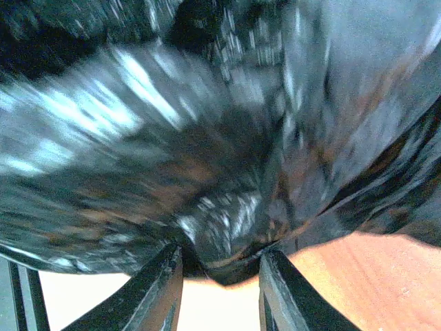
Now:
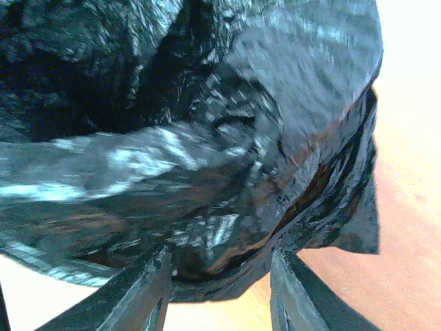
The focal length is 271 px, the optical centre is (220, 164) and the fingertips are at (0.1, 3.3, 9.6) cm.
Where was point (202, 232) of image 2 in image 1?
[215, 222]
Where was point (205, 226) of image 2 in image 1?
[218, 215]
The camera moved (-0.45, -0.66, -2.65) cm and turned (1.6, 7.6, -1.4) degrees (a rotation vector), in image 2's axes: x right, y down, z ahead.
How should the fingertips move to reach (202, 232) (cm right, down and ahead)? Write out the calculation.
In image 1: (215, 222)
Lens distortion: small
Without the rotation = (215, 222) rotated by (-1.6, -7.6, 1.4) degrees = (177, 230)
Disparity in x = 177 - 202 = -25 px
Pixels from centre = 177 - 220 = -43 px
Depth = (focal length * move right - pixels from centre * move ahead) / disparity = (271 * (-0.45) - (-43) * (-2.65)) / (-25) = (-121.95 - 113.95) / (-25) = -235.9 / (-25) = 9.4 cm
Right of the camera = (x - centre x) * depth / focal length = (202 - 220) * 9.4 / 271 = -0.6 cm
Down from the camera = (y - centre y) * depth / focal length = (232 - 164) * 9.4 / 271 = 2.4 cm
From the fingertips = (right, down, depth) - fingertips = (-0.6, 2.4, 9.4) - (0.1, 3.3, 9.6) = (-0.7, -0.9, -0.2) cm
Would the fingertips close on that exact spot? yes
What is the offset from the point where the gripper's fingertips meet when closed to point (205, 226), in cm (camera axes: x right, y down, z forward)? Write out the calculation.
In image 1: (218, 215)
Lens distortion: small
Without the rotation = (218, 215) rotated by (-1.6, -7.6, 1.4) degrees = (180, 223)
Disparity in x = 180 - 205 = -25 px
Pixels from centre = 180 - 220 = -40 px
Depth = (focal length * move right - pixels from centre * move ahead) / disparity = (271 * (-0.45) - (-40) * (-2.65)) / (-25) = (-121.95 - 106) / (-25) = -227.95 / (-25) = 9.1 cm
Right of the camera = (x - centre x) * depth / focal length = (205 - 220) * 9.1 / 271 = -0.5 cm
Down from the camera = (y - centre y) * depth / focal length = (226 - 164) * 9.1 / 271 = 2.1 cm
From the fingertips = (right, down, depth) - fingertips = (-0.5, 2.1, 9.1) - (0.1, 3.3, 9.6) = (-0.6, -1.2, -0.5) cm
Would the fingertips close on that exact spot? maybe
